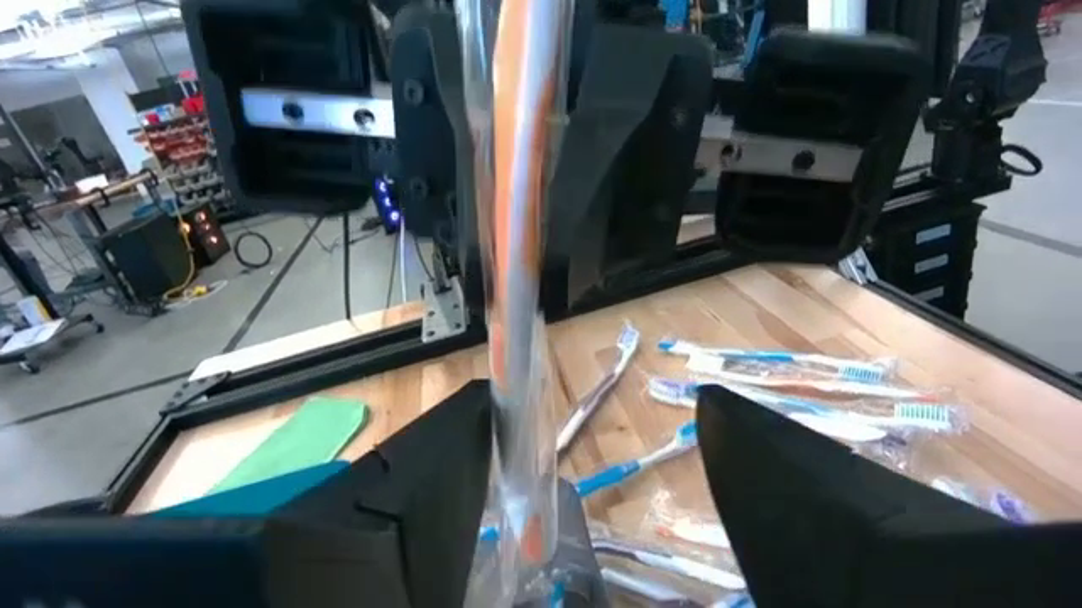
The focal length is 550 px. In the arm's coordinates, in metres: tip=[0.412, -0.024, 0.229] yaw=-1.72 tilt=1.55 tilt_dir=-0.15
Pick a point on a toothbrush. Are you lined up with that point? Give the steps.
Toothbrush: at (514, 254)
Spot straight below the gripper: (596, 404)
Gap right in the picture ≈ -0.006 m
Gap up in the picture ≈ -0.017 m, ignoring height (the point only appears above the landing spot because of the viewpoint)
Picture right, in the arm's axes = (cos(yaw), sin(yaw)) = (cos(-1.72), sin(-1.72)) = (-0.149, -0.989)
Picture up, in the arm's axes = (-sin(yaw), cos(yaw)) = (0.989, -0.149)
Move = gap right × picture right + gap up × picture up = -0.006 × (-0.149, -0.989) + (-0.017) × (0.989, -0.149) = (-0.016, 0.008) m
New position = tip + move = (0.412, -0.024) + (-0.016, 0.008) = (0.396, -0.016) m
Length of the move = √((-0.016)² + 0.008²) = 0.018 m
Lined up (within 0.02 m)? 0.018 < 0.02, so yes
